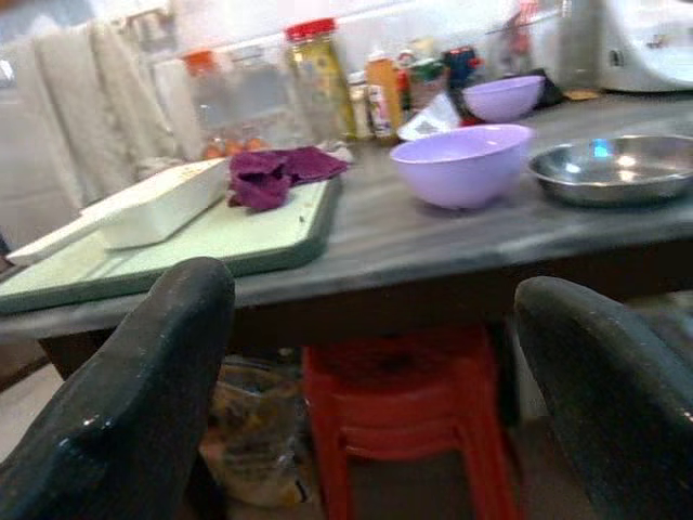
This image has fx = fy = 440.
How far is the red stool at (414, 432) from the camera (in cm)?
66.5
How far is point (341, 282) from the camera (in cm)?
38.0
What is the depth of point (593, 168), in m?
0.46
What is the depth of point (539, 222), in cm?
39.2
